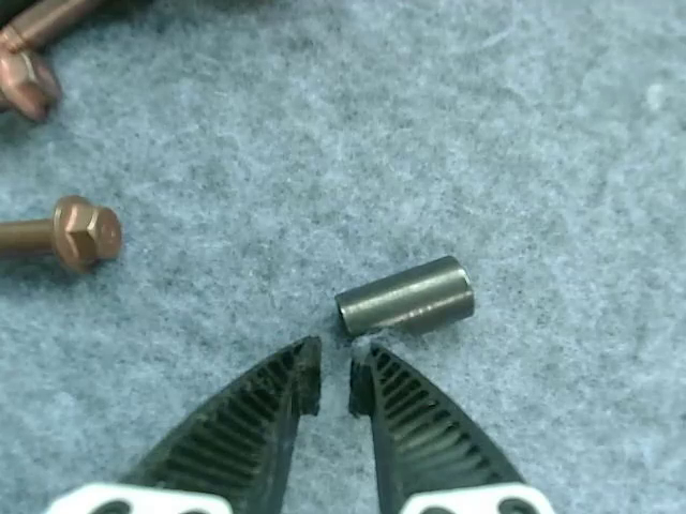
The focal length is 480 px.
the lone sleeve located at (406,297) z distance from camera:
126 millimetres
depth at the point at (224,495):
77 millimetres
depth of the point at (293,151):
142 millimetres
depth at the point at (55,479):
126 millimetres
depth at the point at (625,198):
147 millimetres
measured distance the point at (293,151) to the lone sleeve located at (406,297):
55 millimetres
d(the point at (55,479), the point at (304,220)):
95 millimetres
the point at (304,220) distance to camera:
140 millimetres
